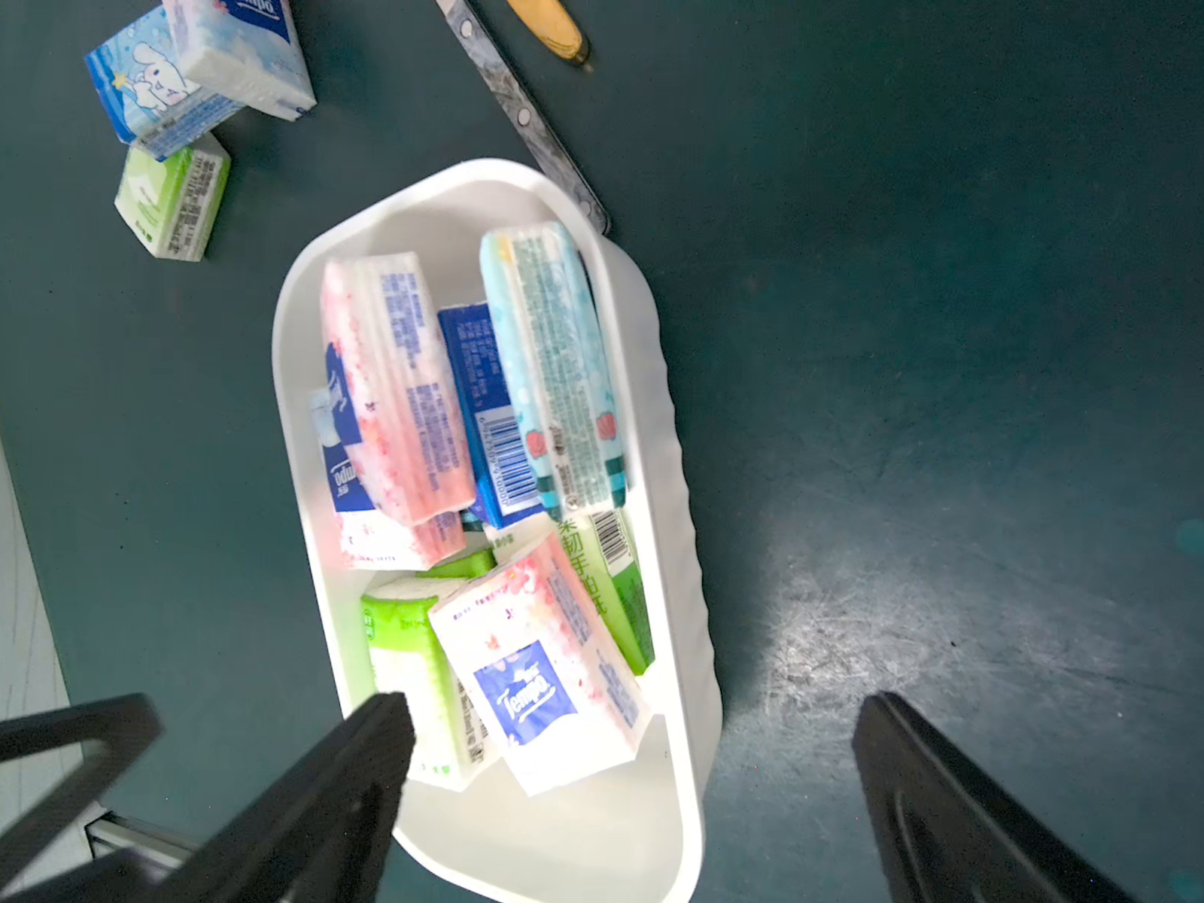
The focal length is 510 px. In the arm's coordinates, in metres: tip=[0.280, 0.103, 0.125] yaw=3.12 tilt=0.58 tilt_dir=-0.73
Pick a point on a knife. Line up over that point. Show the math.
Knife: pixel (524, 117)
Going straight down, the gripper lands at: (766, 552)
Gap right in the image ≈ -0.103 m
Gap up in the image ≈ 0.167 m
Image right, in the arm's axes = (cos(yaw), sin(yaw)) = (cos(3.12), sin(3.12)) = (-1.000, 0.022)
Image up, in the arm's axes = (-sin(yaw), cos(yaw)) = (-0.022, -1.000)
Move = gap right · image right + gap up · image up = -0.103 · (-1.000, 0.022) + 0.167 · (-0.022, -1.000) = (0.099, -0.169) m
Goal = tip + move = (0.280, 0.103) + (0.099, -0.169) = (0.379, -0.066) m
Length of the move = √(0.099² + (-0.169)²) = 0.196 m
Already lined up (within 0.02 m)? 0.196 ≥ 0.02, so no
